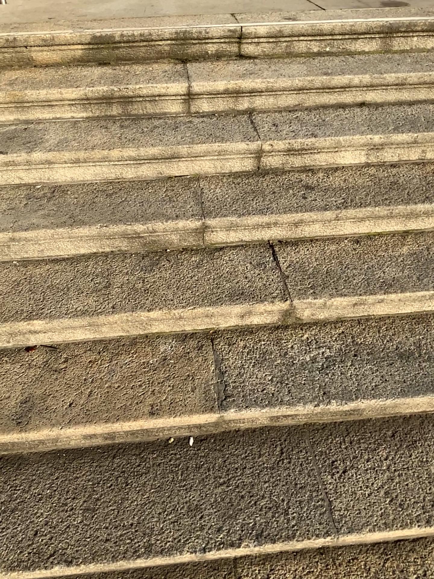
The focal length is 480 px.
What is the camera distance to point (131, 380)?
1448mm

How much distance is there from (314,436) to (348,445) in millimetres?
100

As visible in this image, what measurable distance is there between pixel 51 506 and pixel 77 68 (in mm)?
1762

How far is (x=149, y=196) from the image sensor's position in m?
1.78

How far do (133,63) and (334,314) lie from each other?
148 cm

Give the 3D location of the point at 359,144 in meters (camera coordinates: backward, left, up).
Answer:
(-1.94, -0.58, 0.56)

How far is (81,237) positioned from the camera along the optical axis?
5.46ft

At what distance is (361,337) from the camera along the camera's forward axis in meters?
1.58

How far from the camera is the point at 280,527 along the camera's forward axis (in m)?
1.23

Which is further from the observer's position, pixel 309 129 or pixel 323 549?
pixel 309 129

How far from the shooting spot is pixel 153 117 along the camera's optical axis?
6.63 ft

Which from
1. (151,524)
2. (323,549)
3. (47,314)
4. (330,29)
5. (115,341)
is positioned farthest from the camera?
(330,29)

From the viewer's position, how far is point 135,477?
1346 millimetres

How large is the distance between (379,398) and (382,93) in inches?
52.8

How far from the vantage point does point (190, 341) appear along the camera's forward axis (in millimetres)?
1581

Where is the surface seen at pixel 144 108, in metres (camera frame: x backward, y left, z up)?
(-2.01, 0.30, 0.73)

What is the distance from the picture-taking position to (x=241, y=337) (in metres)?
1.59

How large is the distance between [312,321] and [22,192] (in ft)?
3.85

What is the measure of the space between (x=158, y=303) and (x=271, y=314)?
0.37 meters

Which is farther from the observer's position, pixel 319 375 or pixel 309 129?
pixel 309 129

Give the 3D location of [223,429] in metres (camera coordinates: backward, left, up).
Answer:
(-1.45, -0.02, -0.44)

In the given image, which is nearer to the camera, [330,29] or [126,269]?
[126,269]

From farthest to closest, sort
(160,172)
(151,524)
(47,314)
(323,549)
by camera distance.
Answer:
(160,172), (47,314), (323,549), (151,524)
